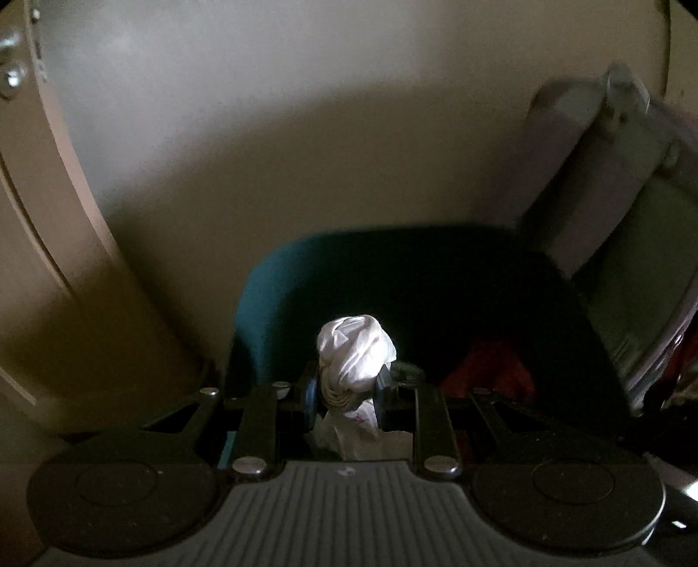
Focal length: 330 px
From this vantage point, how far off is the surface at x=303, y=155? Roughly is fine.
roughly 42 centimeters

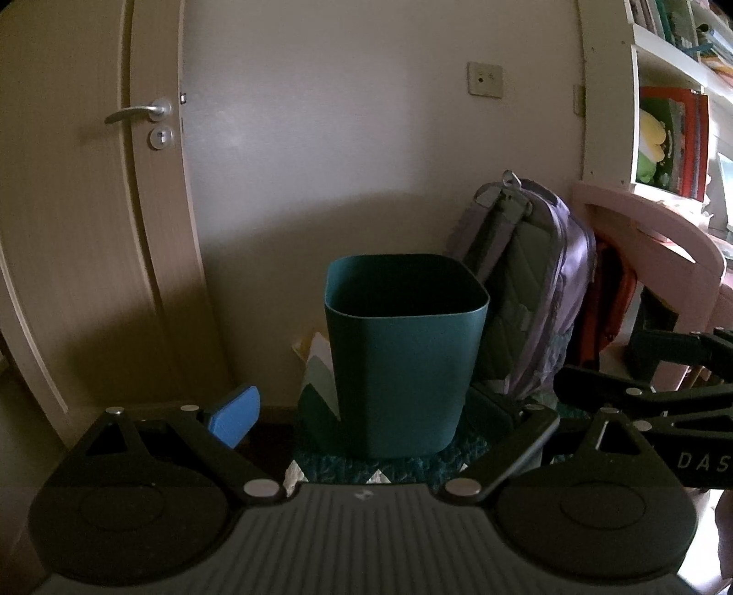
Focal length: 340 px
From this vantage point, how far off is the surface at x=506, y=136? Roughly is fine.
roughly 67 centimeters

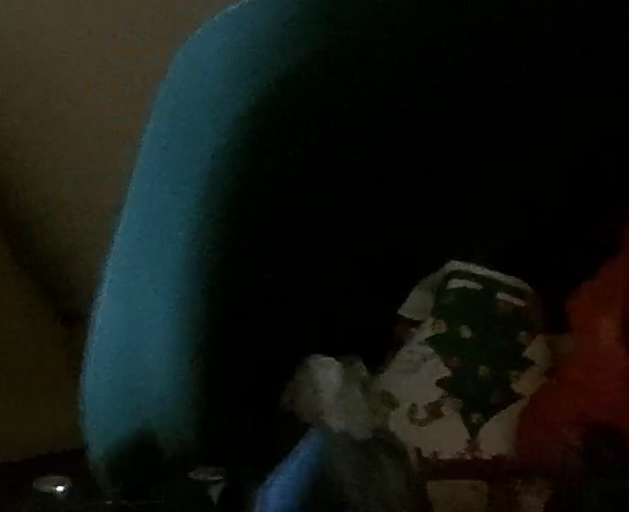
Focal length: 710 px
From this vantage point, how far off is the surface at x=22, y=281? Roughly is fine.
roughly 68 centimeters

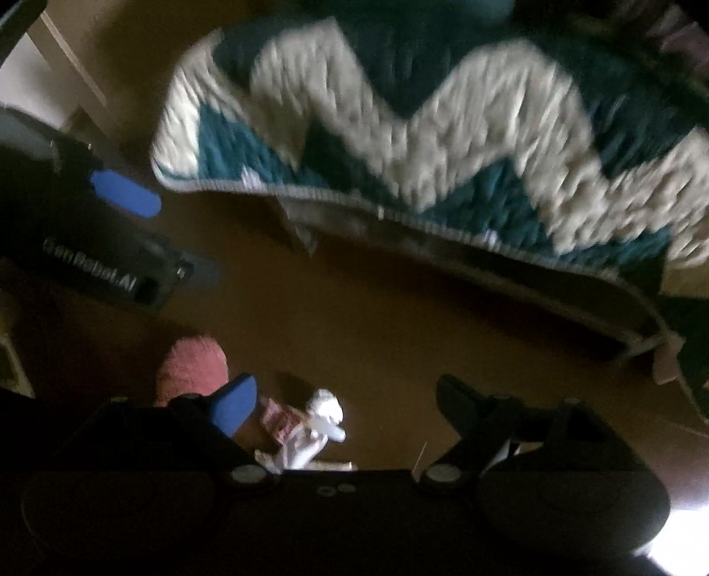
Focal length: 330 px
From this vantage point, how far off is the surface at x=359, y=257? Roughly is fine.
roughly 54 centimeters

